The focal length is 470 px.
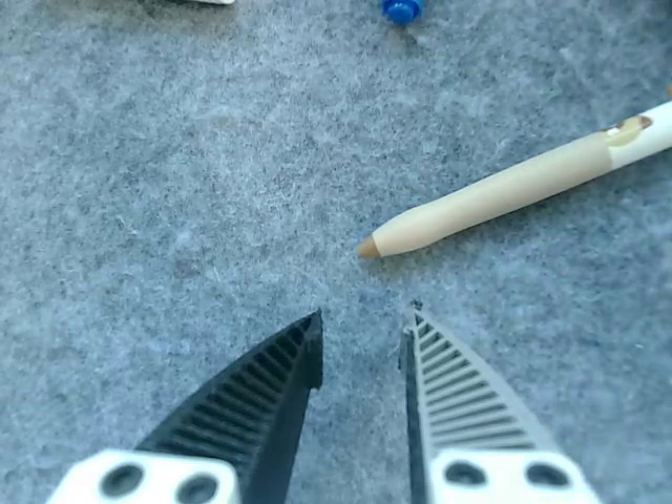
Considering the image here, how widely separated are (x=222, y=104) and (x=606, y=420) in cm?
15.8

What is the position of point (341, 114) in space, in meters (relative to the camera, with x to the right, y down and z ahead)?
(0.002, -0.042, 0.162)

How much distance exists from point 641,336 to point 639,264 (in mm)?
21

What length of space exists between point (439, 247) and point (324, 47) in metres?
0.079

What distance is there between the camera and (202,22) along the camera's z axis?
0.573 ft

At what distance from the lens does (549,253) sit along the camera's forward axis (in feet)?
0.478

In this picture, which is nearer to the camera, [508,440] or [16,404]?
[508,440]

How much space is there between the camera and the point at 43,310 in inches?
6.78

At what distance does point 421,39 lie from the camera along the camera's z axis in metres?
0.160

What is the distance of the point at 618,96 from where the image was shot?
0.146 meters

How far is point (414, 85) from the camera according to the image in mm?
159

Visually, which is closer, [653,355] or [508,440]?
[508,440]

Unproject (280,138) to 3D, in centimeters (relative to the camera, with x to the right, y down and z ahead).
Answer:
(-1.9, -3.5, 16.4)

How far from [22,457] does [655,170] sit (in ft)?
0.753

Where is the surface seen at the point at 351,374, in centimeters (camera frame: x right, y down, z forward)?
(0.5, 4.3, 15.2)

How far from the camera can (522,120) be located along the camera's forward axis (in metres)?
0.151

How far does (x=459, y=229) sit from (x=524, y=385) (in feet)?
0.167

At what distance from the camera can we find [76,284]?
0.561ft

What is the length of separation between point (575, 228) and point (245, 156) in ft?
0.358

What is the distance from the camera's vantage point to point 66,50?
0.600 ft
